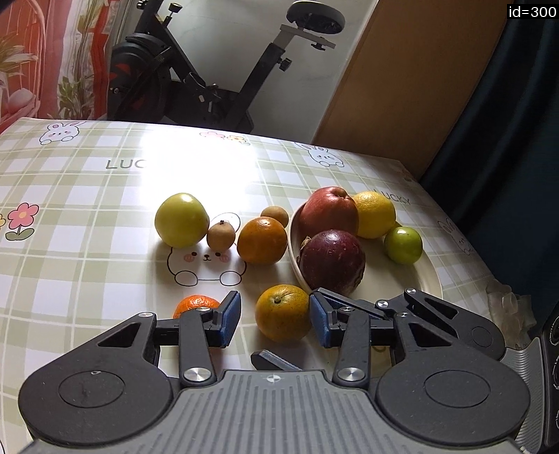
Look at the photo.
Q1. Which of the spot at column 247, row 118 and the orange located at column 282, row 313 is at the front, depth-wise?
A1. the orange located at column 282, row 313

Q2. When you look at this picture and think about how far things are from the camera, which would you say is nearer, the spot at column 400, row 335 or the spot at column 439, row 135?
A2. the spot at column 400, row 335

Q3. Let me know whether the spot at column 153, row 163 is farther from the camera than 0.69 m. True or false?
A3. false

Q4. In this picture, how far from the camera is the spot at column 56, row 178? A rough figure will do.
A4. 0.22 m

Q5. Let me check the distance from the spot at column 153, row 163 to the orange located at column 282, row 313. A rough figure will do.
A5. 0.24 m

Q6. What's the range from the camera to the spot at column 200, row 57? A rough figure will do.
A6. 1.03 m

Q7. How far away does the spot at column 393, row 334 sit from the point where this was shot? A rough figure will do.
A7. 0.09 m

